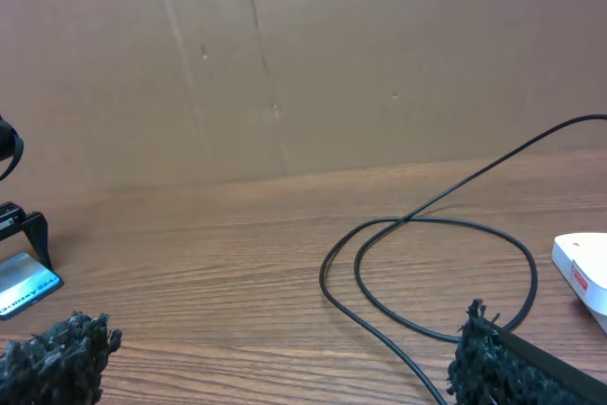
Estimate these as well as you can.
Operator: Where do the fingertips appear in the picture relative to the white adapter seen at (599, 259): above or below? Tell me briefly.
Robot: In the picture, the fingertips are below the white adapter seen at (599, 259).
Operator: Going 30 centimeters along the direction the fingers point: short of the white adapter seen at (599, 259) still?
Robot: Nope
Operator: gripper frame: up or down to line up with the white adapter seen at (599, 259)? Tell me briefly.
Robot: Go down.
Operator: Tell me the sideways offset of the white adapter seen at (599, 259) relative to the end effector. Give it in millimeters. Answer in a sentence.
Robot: Measured left/right from the fingertips, the white adapter seen at (599, 259) sits 233 millimeters to the right.
